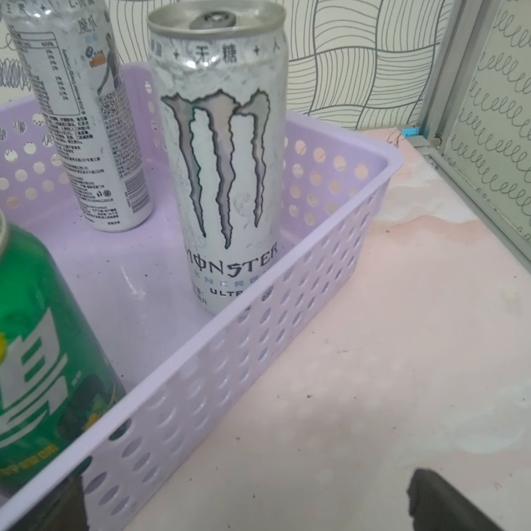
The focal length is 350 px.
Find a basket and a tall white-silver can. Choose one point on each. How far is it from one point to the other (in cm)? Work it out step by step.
Basket: at (189, 357), depth ≈ 11.5 cm
Tall white-silver can: at (216, 40), depth ≈ 12.0 cm
Gap across the image ≈ 10.1 cm
Depth gap = 12.0 − 11.5 = 0.5 cm
Straight-line distance = √(gap across the image² + depth gap²) = √(10.1² + 0.5²) = 10.1 cm
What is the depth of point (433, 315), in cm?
22.7
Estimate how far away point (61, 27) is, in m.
0.19
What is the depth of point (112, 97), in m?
0.22
